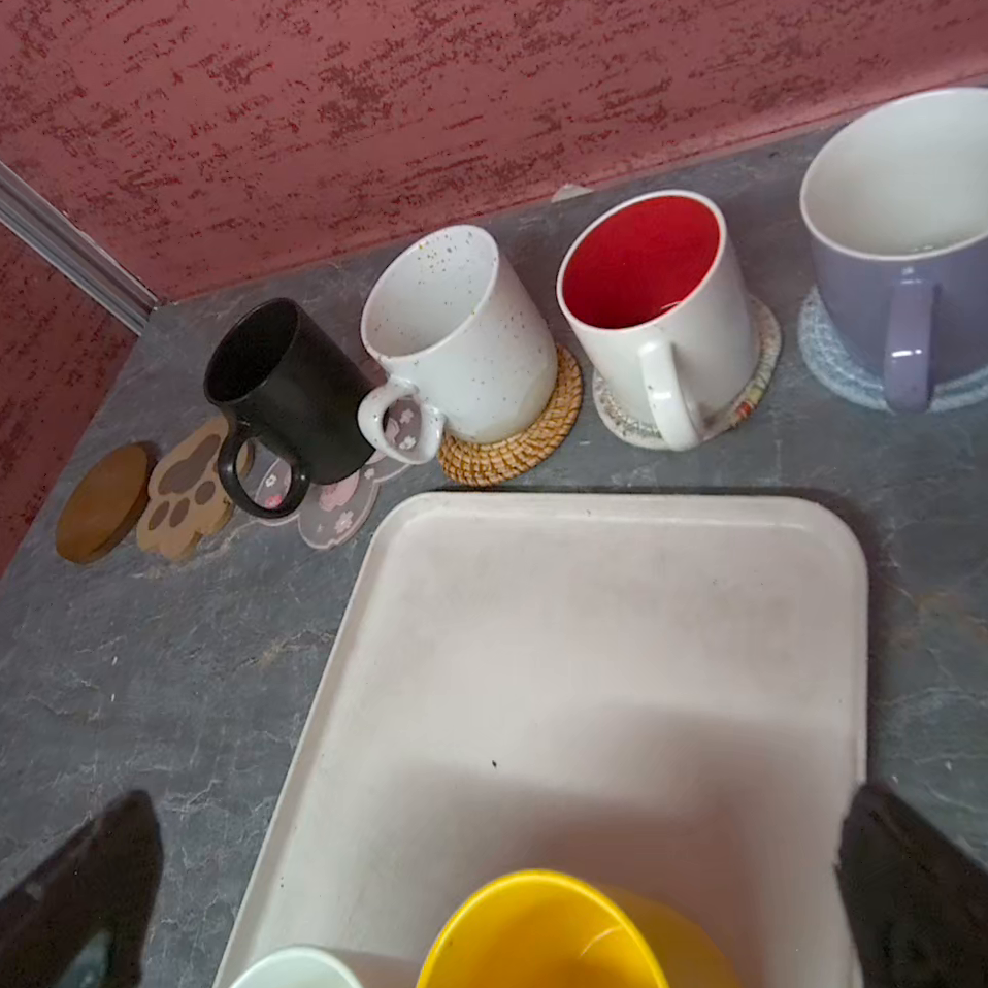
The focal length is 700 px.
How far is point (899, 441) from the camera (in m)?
0.32
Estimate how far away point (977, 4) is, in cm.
39.6
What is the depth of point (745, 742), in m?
0.28
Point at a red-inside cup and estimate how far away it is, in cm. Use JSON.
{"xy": [643, 259], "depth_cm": 37.0}
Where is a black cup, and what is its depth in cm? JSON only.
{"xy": [286, 388], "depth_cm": 42.6}
